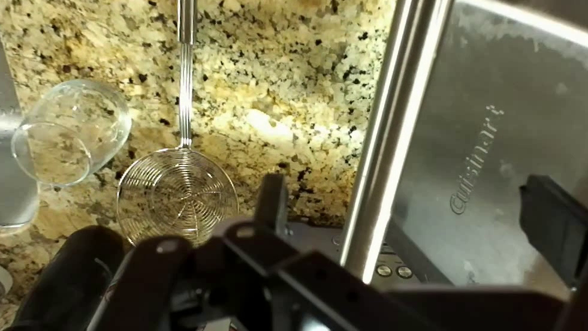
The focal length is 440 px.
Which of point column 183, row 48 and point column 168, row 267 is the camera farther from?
point column 183, row 48
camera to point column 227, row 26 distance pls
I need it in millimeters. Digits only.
444
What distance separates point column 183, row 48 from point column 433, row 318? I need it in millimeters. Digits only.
422
